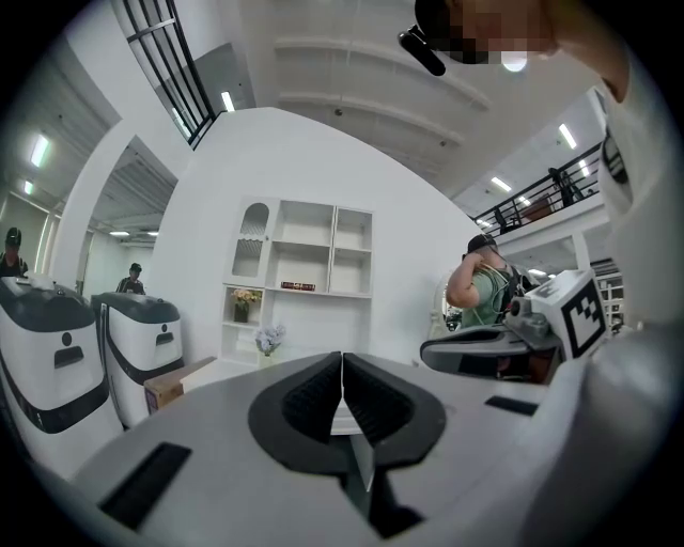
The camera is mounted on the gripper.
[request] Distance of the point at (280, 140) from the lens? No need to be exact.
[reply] I'd say 1.4 m.
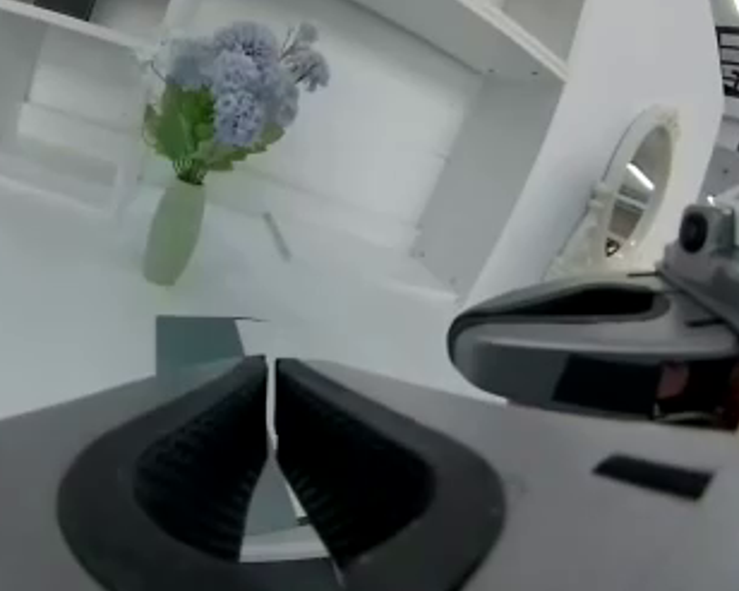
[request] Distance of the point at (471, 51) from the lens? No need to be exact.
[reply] I'd say 0.7 m.
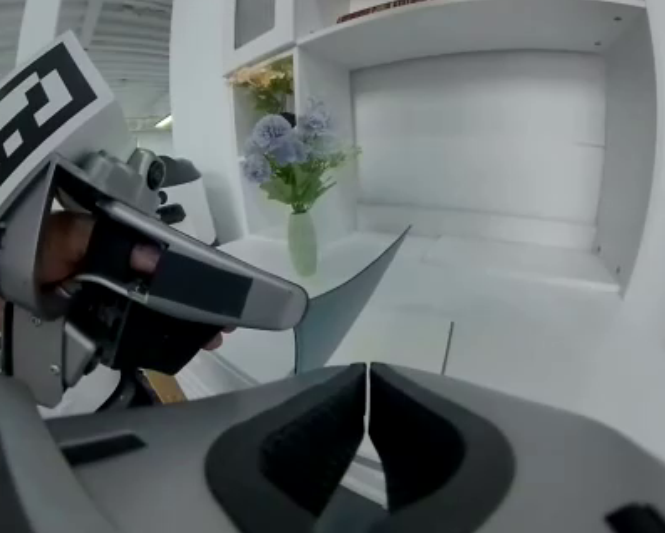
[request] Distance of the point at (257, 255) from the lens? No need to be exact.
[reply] I'd say 0.7 m.
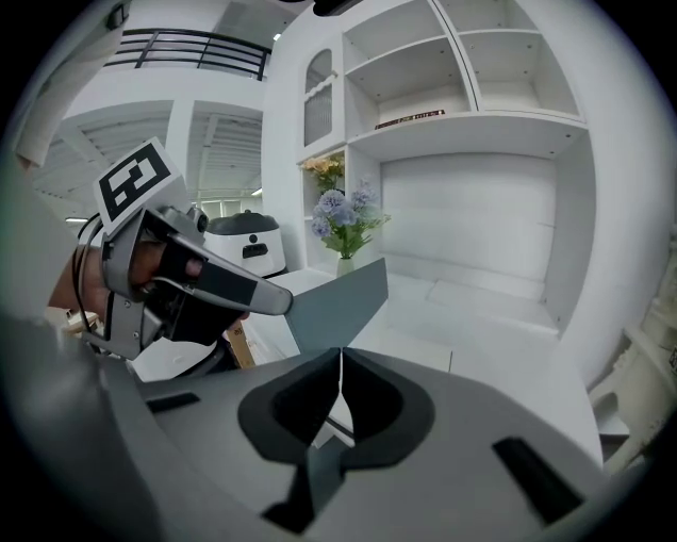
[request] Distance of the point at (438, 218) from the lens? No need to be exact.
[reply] I'd say 0.6 m.
